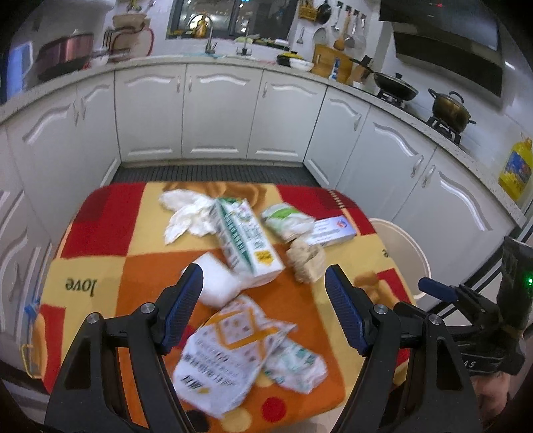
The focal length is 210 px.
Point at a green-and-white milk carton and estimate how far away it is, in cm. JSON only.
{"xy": [248, 240], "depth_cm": 23.8}
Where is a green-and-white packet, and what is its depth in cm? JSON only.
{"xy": [288, 218], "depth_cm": 29.7}
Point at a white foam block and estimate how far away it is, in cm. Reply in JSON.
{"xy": [218, 280], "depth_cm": 21.1}
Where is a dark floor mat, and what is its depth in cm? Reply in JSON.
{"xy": [213, 173], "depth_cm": 133.5}
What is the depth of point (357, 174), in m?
1.04
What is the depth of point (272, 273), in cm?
23.2
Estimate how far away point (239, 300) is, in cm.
21.3
